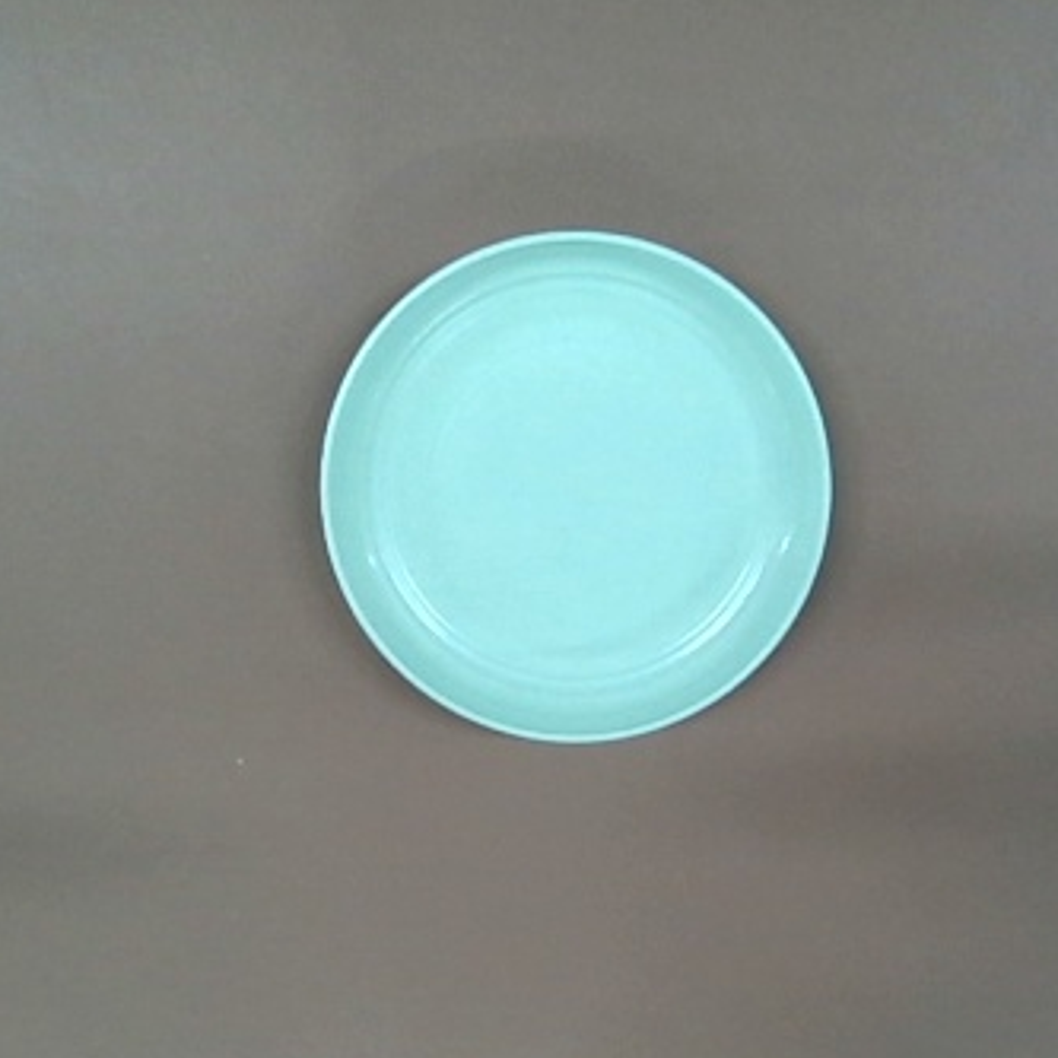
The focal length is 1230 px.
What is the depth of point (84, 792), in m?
0.534
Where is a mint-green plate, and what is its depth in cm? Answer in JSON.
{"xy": [576, 455], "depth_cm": 49.3}
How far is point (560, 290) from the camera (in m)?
0.471
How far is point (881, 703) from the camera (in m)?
0.529
